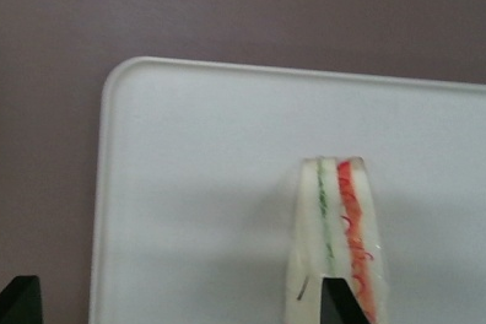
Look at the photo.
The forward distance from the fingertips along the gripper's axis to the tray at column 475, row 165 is 21.4 cm.
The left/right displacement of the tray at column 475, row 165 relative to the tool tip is 21.7 cm to the right.
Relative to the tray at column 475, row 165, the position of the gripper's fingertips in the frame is lower.
